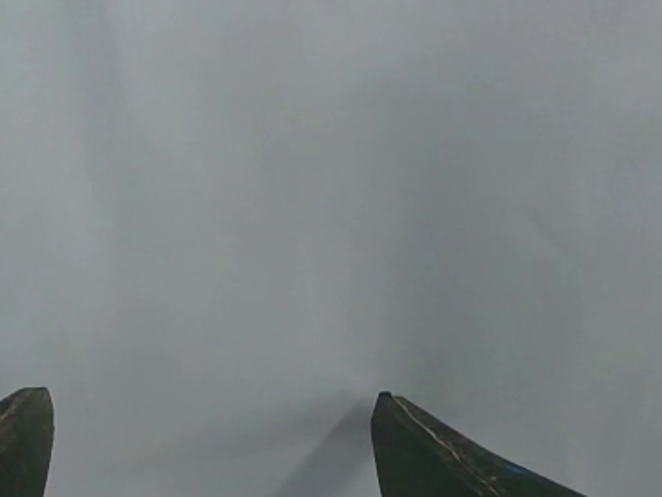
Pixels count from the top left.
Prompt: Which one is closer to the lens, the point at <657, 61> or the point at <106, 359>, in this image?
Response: the point at <657, 61>

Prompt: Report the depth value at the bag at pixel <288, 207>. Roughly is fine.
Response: 156 millimetres

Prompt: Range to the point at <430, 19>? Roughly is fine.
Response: 148 millimetres

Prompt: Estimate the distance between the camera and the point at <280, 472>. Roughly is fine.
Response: 160 millimetres

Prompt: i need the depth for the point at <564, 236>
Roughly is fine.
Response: 147 millimetres

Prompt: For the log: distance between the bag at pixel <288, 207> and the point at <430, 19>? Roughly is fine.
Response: 46 millimetres

